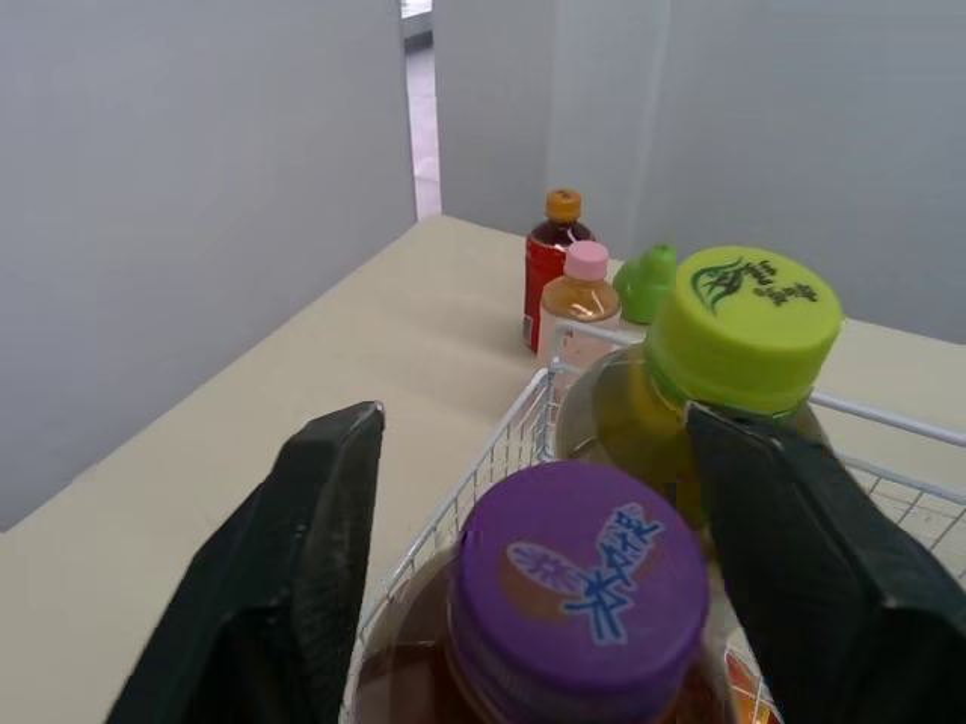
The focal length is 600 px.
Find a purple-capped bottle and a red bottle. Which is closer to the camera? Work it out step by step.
Purple-capped bottle: at (565, 614), depth ≈ 6.3 cm
Red bottle: at (548, 242), depth ≈ 49.0 cm
Comparison: 6.3 < 49.0
Closer: purple-capped bottle
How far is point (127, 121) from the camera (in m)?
0.488
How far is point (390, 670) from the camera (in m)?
0.087
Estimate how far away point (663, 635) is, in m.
0.062
